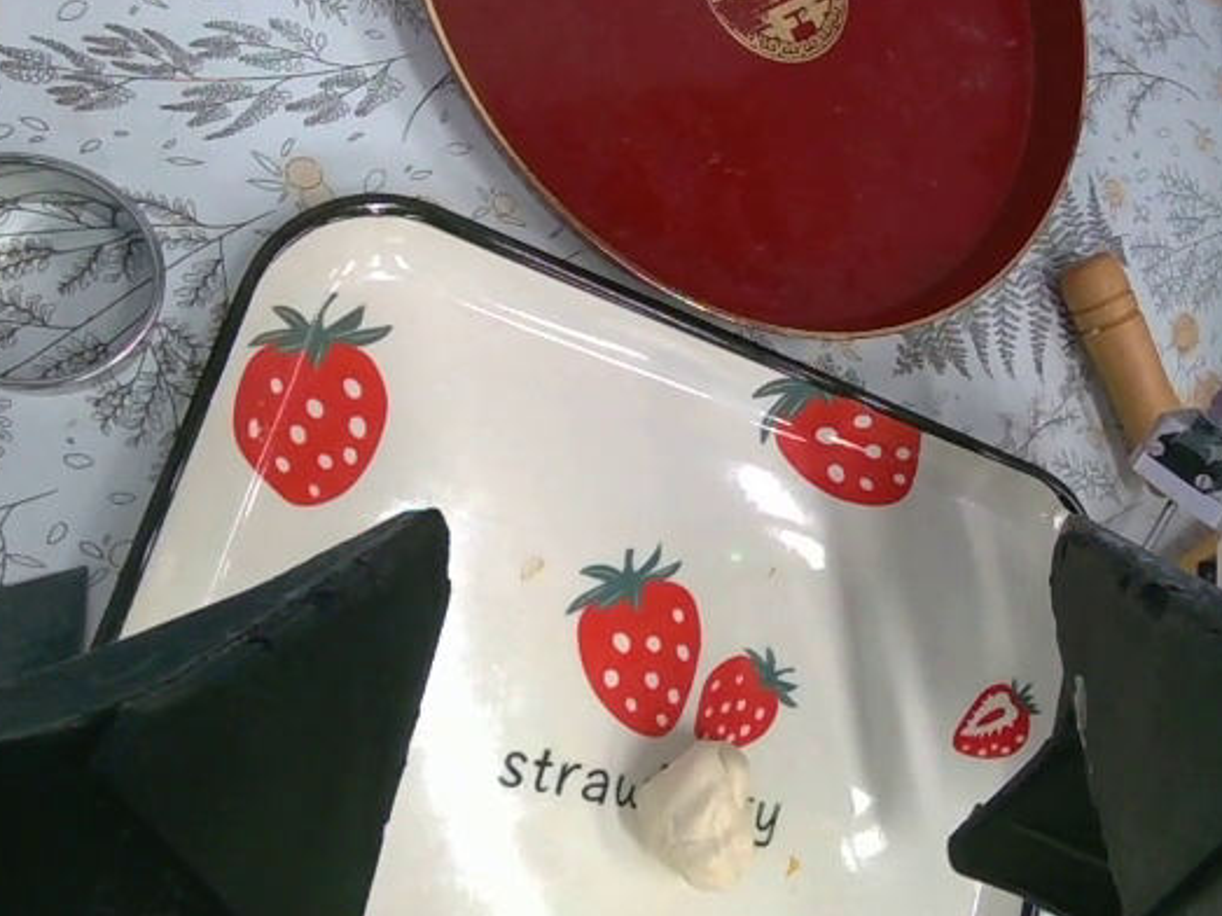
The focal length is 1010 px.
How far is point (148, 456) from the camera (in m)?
0.288
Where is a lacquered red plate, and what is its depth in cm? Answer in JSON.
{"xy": [760, 26], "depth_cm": 40.0}
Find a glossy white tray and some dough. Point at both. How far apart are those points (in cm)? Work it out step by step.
Glossy white tray: pixel (547, 410), depth ~ 34.3 cm
Dough: pixel (690, 807), depth ~ 32.6 cm
Difference across the image ~ 13.8 cm
Depth difference = 34.3 - 32.6 = 1.7 cm
Straight-line distance = sqrt(difference across the image**2 + depth difference**2) = sqrt(13.8**2 + 1.7**2) = 13.9 cm
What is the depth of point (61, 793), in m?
0.067
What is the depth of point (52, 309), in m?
0.281
